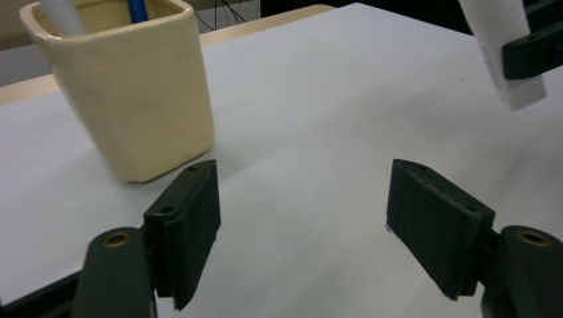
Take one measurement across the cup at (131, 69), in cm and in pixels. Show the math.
Actual size ≈ 8.6 cm
Endpoints: (71, 104), (198, 31)
Size in pixels = √((198 - 71)² + (104 - 31)²) = 146 px
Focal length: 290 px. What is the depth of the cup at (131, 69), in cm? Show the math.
Depth = focal length × actual size / size in pixels = 290 × 8.6 / 146 = 17.1 cm
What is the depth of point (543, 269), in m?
0.054
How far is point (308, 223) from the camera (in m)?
0.198
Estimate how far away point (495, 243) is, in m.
0.068
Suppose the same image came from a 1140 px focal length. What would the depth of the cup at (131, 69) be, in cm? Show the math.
Depth = focal length × actual size / size in pixels = 1140 × 8.6 / 146 = 67.2 cm
